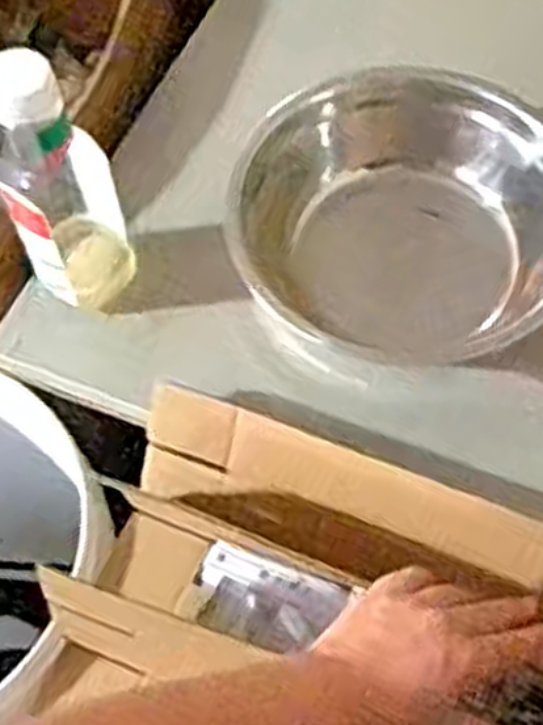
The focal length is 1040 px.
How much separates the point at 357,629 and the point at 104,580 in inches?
9.34

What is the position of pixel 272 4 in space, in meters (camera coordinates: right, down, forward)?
(0.001, -0.311, 0.915)

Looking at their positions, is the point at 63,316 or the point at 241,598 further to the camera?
the point at 63,316

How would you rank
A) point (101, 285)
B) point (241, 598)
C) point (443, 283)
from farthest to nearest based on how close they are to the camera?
point (443, 283)
point (101, 285)
point (241, 598)

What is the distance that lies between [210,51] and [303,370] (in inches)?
12.53

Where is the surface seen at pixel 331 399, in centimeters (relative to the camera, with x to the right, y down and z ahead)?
(4.2, 2.6, 73.2)

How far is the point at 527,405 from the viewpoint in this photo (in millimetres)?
705

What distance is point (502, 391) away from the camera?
0.712 m

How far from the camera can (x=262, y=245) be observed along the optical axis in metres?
0.781

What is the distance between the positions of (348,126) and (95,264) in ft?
0.684

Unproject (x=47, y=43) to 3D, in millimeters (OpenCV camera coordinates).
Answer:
(-238, -342, 1151)

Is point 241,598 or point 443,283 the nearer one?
point 241,598

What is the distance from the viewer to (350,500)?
69.9 cm

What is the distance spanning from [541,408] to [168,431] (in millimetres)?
257

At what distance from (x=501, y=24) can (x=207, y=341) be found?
0.412 metres

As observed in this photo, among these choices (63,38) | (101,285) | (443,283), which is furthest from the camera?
(63,38)

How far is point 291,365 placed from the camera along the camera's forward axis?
2.421 ft

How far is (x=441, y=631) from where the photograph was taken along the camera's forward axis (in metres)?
0.550

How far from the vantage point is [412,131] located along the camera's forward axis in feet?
2.518

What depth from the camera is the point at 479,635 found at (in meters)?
0.555

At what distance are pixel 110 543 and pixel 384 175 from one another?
337mm

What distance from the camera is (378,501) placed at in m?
0.696

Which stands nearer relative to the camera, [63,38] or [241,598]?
[241,598]
